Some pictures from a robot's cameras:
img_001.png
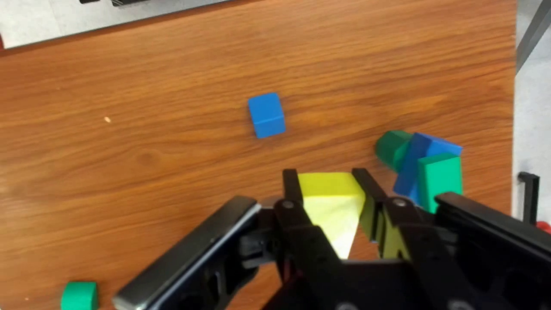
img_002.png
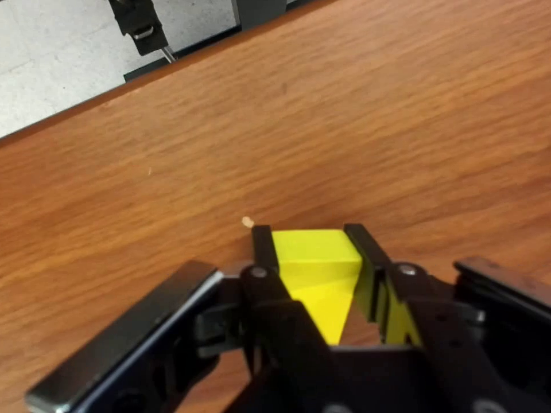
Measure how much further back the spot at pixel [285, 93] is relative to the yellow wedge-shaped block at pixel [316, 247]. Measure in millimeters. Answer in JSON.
{"estimate_mm": 26}

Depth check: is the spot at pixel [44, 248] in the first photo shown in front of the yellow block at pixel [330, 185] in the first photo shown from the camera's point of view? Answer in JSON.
{"estimate": false}

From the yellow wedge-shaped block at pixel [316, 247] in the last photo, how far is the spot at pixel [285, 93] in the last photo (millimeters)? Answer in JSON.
{"estimate_mm": 72}

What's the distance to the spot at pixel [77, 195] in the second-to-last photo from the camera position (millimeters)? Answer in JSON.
{"estimate_mm": 331}

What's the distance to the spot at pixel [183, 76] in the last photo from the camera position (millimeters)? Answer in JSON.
{"estimate_mm": 185}

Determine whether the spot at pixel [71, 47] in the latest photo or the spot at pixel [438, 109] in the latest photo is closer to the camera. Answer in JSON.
{"estimate": "spot at pixel [438, 109] in the latest photo"}

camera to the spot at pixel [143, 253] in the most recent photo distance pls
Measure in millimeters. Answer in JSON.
{"estimate_mm": 196}

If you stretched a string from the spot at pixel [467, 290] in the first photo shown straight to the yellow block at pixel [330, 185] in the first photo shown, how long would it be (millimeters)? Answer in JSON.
{"estimate_mm": 83}

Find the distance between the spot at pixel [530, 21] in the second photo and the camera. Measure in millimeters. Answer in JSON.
{"estimate_mm": 187}

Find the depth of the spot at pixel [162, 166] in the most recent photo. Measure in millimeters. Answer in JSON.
{"estimate_mm": 190}

